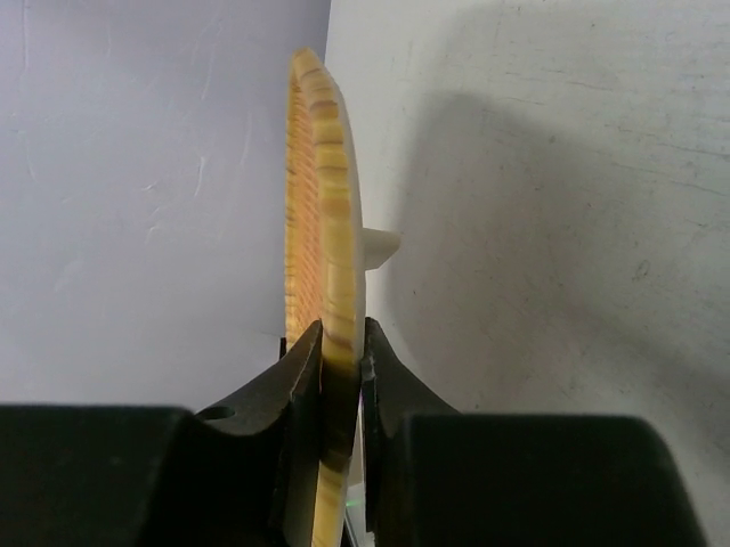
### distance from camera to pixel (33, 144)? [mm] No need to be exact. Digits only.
535

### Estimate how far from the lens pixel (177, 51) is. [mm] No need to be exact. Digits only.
538

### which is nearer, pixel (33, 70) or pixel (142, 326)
pixel (33, 70)

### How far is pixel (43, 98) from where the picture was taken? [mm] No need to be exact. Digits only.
519

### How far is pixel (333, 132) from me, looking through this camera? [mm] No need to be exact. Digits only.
121

